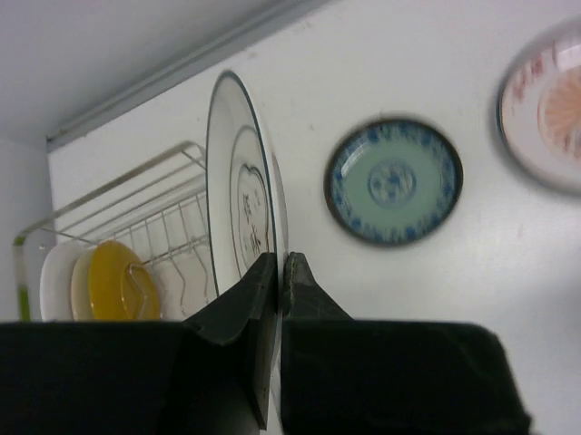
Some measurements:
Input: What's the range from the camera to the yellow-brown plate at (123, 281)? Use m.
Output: 0.385 m
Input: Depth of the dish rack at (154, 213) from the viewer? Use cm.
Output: 51.8 cm
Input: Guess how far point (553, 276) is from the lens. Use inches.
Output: 13.6 in
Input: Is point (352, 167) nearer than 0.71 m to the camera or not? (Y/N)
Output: Y
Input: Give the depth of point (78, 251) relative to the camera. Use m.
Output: 0.404 m
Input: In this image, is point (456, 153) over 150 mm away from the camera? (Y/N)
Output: Y
